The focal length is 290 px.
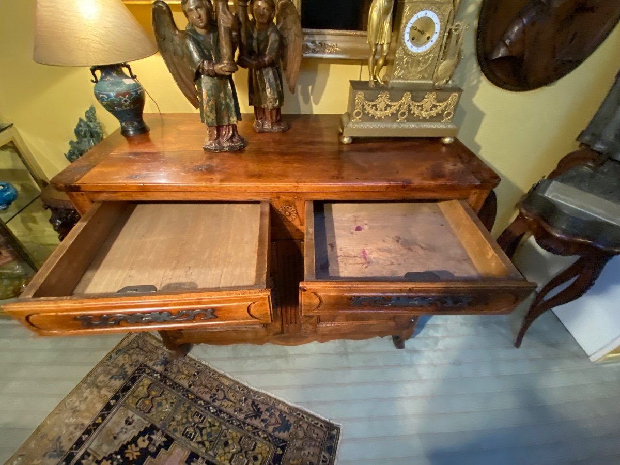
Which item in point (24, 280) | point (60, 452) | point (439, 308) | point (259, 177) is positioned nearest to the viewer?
point (439, 308)

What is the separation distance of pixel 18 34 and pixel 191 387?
1.37 m

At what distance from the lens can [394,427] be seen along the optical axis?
1.04 m

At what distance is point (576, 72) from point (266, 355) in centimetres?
164

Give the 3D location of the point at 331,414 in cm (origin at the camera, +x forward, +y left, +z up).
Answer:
(106, -8, -67)

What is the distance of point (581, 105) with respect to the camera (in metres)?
1.15

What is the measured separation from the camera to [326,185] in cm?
74

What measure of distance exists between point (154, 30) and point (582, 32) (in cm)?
135

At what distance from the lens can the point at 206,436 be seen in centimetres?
98

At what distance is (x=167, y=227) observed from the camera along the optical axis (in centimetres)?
81

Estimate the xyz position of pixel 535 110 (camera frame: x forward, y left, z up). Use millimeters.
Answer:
(1170, -915, 495)

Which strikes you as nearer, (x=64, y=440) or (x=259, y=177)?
(x=259, y=177)

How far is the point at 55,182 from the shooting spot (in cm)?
70

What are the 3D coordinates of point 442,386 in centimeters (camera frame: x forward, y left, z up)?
(115, -53, -61)

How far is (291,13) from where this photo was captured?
0.76 metres

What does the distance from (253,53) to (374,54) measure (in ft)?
1.11

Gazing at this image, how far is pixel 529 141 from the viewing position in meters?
1.26

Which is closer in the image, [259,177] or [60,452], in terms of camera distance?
[259,177]

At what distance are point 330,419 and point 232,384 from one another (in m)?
0.39

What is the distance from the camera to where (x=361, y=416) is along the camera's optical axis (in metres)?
1.06

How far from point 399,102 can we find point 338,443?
44.7 inches

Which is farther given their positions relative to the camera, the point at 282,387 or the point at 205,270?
the point at 282,387

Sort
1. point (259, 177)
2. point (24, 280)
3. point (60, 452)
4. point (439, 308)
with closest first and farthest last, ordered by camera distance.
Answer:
point (439, 308), point (259, 177), point (60, 452), point (24, 280)
